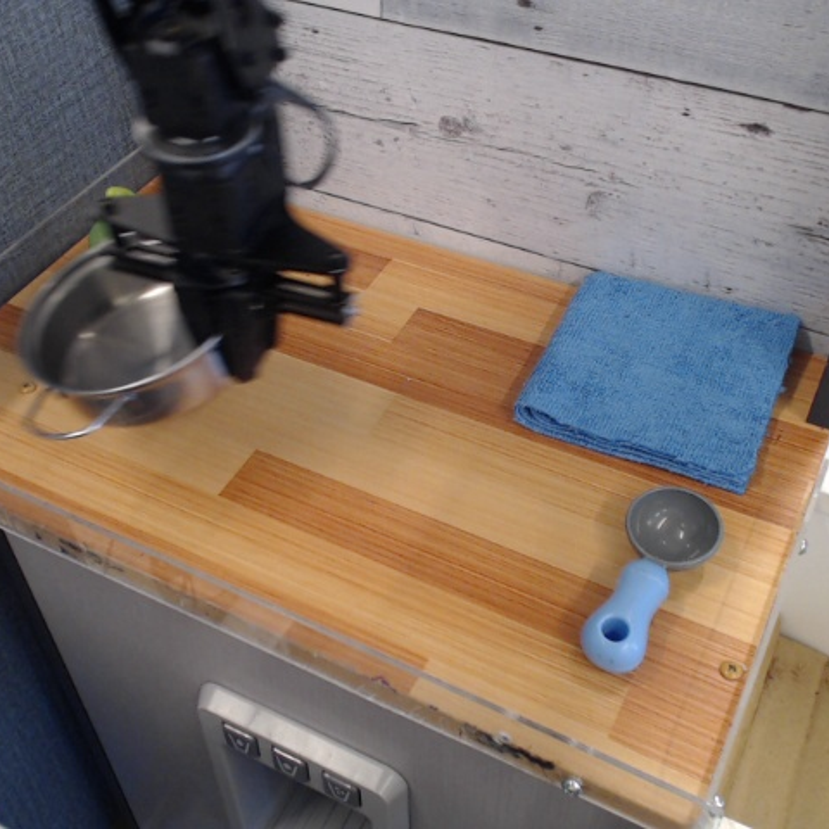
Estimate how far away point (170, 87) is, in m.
0.332
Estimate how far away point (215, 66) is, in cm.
32.5
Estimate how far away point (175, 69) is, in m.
0.326
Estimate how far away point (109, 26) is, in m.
0.324
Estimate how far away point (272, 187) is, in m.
0.389
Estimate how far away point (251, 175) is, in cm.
37.0
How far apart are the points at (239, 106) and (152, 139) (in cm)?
3.1
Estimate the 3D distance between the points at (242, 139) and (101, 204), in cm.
8.1
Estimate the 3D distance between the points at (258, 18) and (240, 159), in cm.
4.8
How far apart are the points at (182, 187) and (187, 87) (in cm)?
4.1
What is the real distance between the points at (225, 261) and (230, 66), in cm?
7.3
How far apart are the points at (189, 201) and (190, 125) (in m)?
0.032
